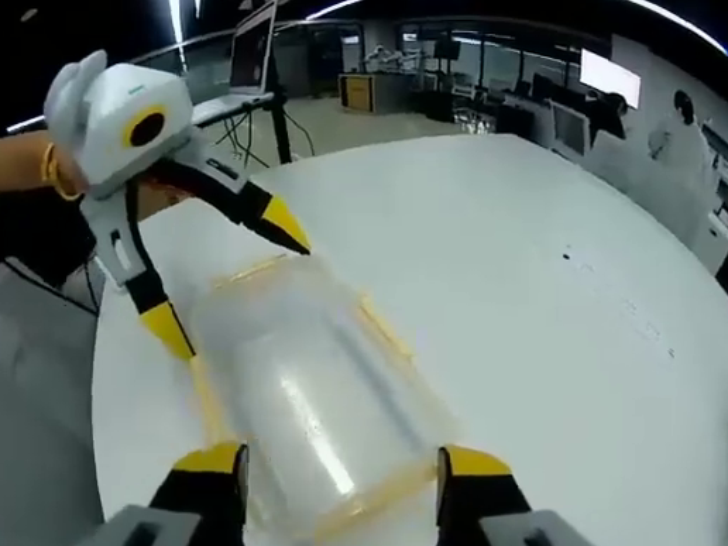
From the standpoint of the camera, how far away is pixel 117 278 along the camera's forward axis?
0.13 metres

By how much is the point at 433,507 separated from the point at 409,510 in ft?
0.05

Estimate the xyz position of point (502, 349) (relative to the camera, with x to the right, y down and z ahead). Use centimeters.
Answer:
(12.5, 6.4, 23.8)

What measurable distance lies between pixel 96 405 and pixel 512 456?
37.3cm

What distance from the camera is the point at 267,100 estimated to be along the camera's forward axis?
54.0 centimetres

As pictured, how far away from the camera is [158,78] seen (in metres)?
0.11

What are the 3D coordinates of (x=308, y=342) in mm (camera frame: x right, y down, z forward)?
(-47, 59, 246)

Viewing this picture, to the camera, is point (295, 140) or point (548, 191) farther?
point (295, 140)

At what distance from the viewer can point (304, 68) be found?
4418mm

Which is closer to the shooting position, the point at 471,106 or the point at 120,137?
the point at 120,137

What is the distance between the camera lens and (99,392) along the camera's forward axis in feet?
0.63

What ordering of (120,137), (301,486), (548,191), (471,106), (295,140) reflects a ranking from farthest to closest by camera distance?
(471,106), (295,140), (548,191), (301,486), (120,137)

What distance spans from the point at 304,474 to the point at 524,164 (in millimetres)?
759

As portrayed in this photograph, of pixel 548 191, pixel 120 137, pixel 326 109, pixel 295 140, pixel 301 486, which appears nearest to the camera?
pixel 120 137

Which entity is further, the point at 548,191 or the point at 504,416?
the point at 548,191

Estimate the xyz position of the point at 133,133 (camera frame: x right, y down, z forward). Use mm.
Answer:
(-121, -81, 112)

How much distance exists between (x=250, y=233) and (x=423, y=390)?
299 millimetres

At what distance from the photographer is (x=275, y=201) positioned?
7.91 inches

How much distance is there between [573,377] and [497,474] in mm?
208

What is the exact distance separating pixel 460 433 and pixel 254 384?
0.16 m

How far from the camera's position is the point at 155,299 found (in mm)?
146

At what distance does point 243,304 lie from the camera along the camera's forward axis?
280 mm

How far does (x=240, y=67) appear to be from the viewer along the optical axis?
2.024 feet
